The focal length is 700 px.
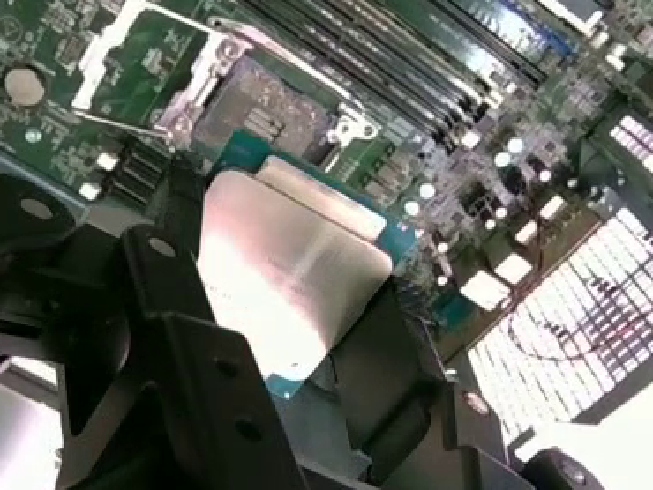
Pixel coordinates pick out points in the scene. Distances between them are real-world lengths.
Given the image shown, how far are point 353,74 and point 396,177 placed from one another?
6.1 centimetres

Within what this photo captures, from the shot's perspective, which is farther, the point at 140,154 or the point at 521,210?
the point at 521,210

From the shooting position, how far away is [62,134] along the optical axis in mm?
367

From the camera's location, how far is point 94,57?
0.995 ft

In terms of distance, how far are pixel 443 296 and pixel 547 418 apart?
0.124m

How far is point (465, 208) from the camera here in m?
0.404

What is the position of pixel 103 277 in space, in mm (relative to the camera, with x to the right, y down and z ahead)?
(-33, 5, 101)

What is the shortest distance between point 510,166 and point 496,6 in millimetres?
84

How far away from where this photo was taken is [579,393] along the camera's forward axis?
309 mm

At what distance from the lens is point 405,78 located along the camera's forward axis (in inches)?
14.46

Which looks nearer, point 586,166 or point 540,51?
point 540,51

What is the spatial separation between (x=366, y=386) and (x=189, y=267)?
0.053 metres

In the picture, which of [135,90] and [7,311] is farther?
[135,90]

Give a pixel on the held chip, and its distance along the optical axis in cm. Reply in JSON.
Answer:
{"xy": [279, 263], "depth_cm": 14.5}

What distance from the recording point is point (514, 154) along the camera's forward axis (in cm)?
39.0

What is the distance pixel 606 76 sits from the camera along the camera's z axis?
37.4cm

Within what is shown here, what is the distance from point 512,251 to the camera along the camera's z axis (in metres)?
0.394

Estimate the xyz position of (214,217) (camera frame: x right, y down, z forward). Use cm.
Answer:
(-2.2, -0.5, 13.9)
